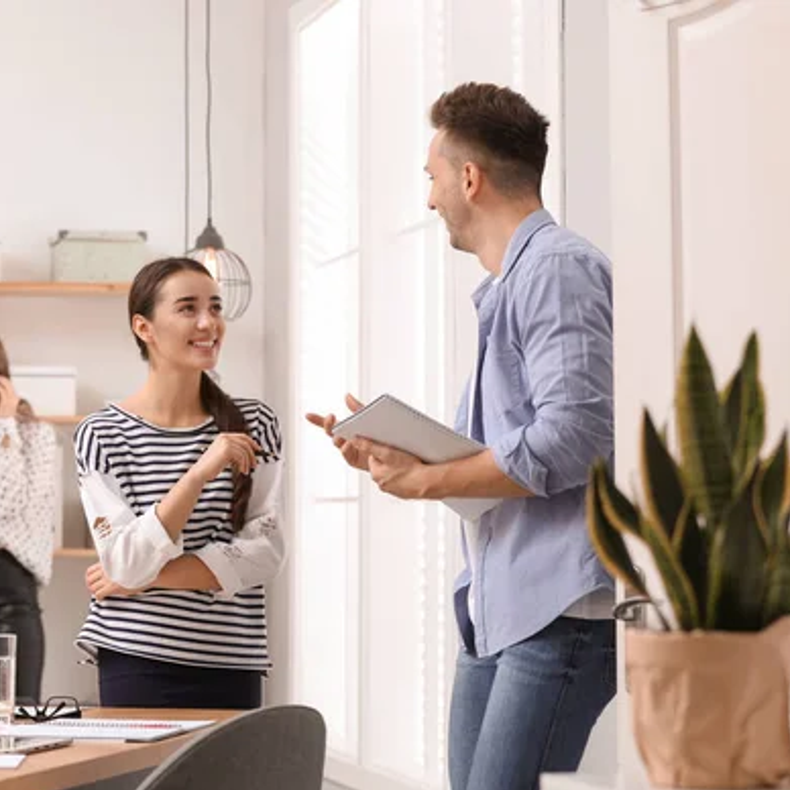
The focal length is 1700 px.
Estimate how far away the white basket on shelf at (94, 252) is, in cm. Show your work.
Endpoints: (50, 255), (150, 257)
True span ≈ 33.5 cm
Apparent span = √((150 - 50)² + (257 - 255)²) = 100 px
Depth = focal length · true span / apparent span = 1700 · 33.5 / 100 = 569.5 cm
